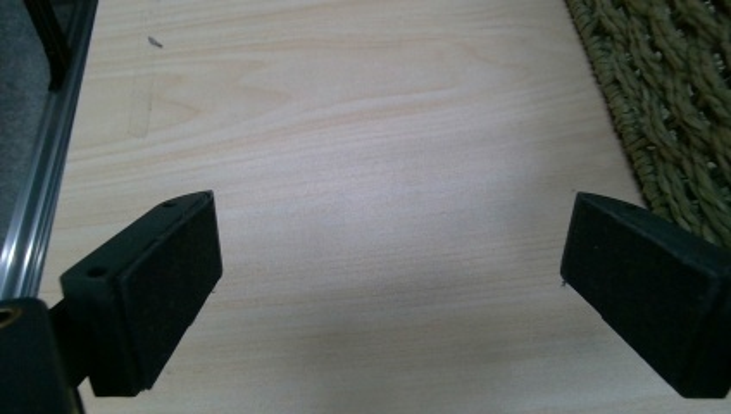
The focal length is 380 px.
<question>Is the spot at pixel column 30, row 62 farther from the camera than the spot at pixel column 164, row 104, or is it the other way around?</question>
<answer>the spot at pixel column 30, row 62</answer>
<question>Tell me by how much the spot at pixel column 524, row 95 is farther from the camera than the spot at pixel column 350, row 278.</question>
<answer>2.1 centimeters</answer>
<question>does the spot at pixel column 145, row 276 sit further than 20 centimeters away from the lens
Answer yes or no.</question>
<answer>no</answer>
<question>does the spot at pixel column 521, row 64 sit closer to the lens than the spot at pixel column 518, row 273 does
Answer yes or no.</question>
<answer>no</answer>
